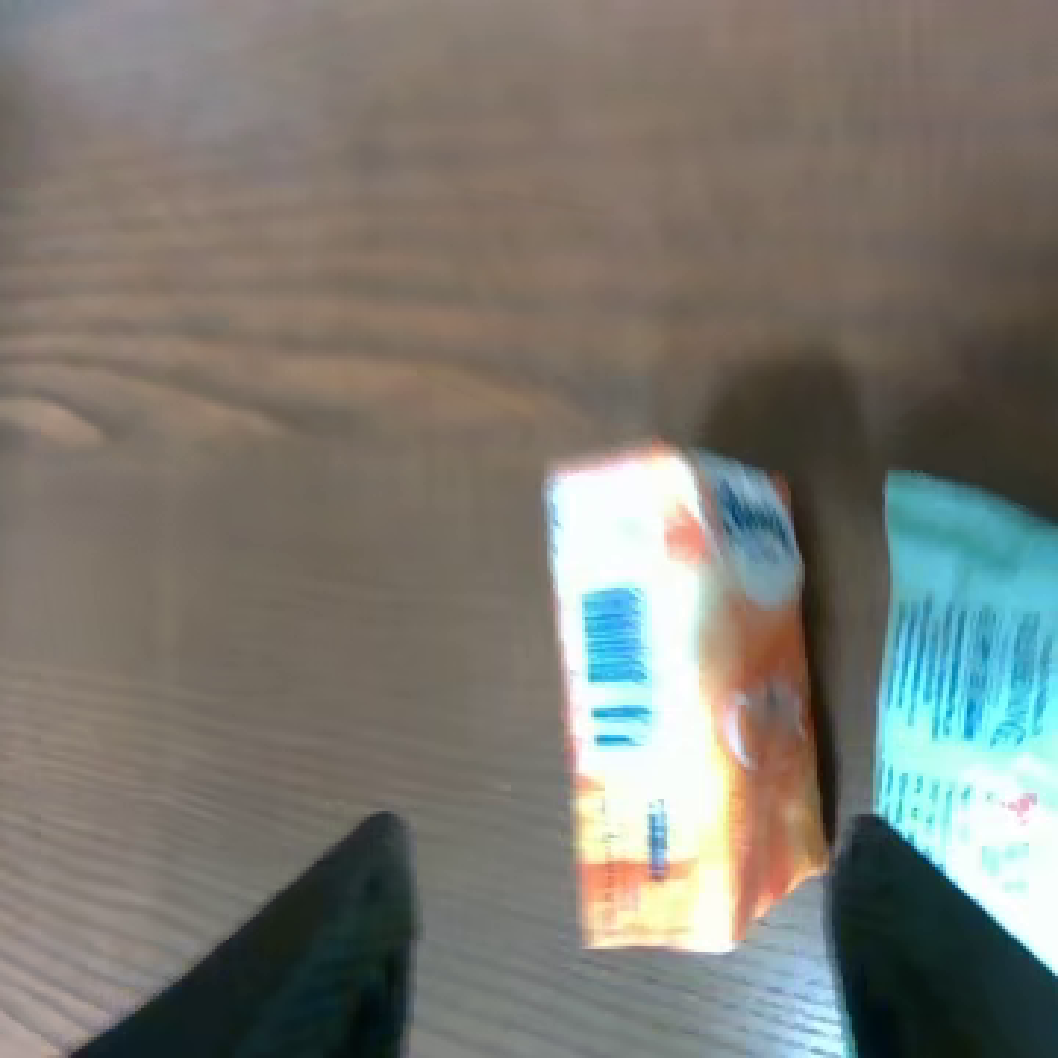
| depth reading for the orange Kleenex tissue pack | 0.14 m |
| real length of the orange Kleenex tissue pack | 0.07 m |
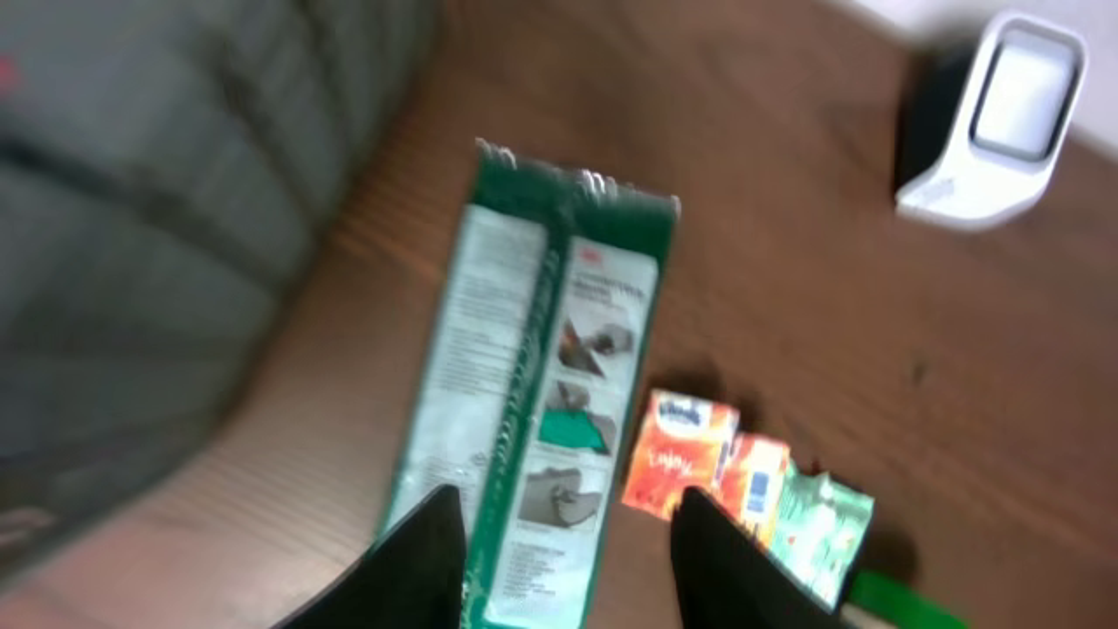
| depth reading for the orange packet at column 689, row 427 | 0.36 m |
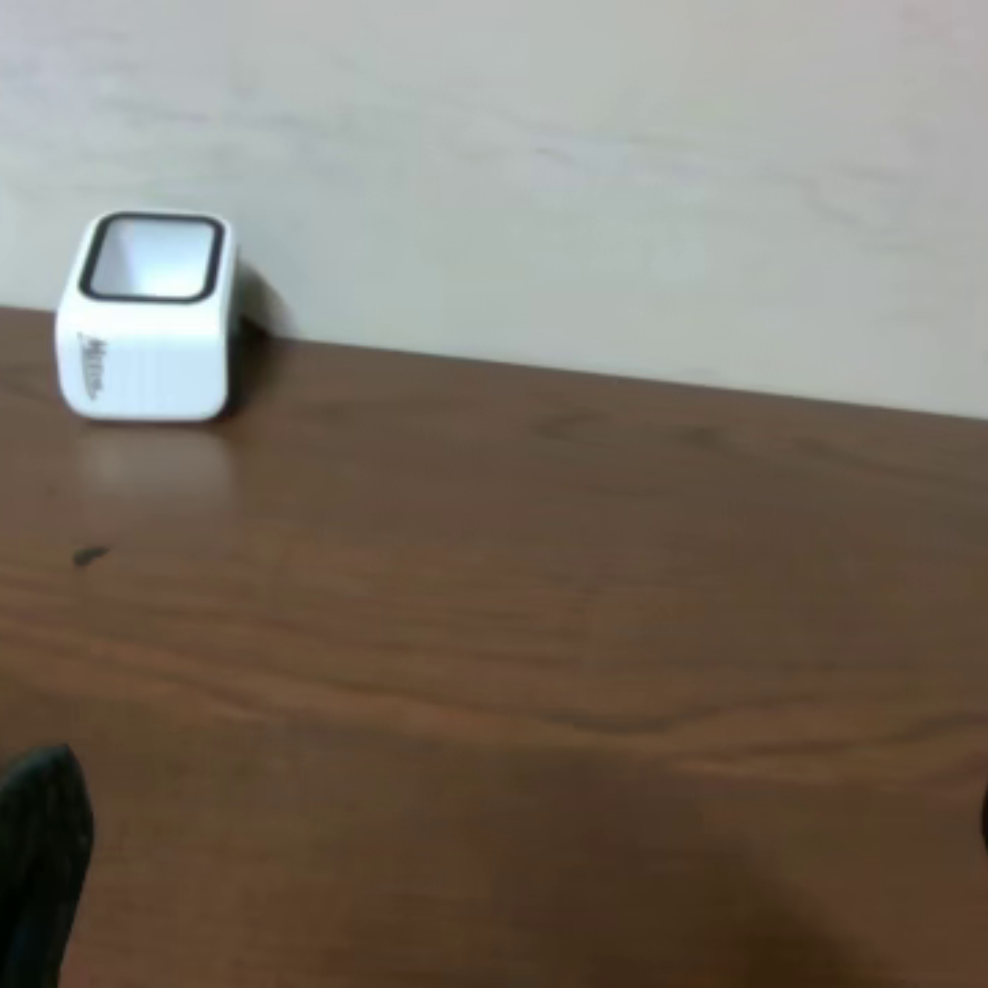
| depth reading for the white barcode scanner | 0.47 m |
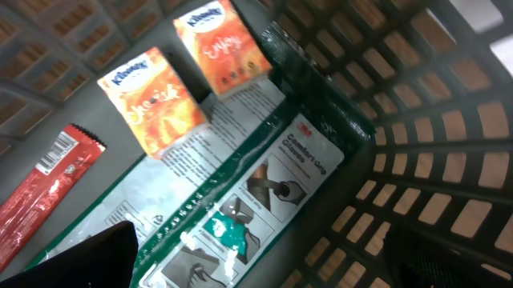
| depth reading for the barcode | 0.20 m |
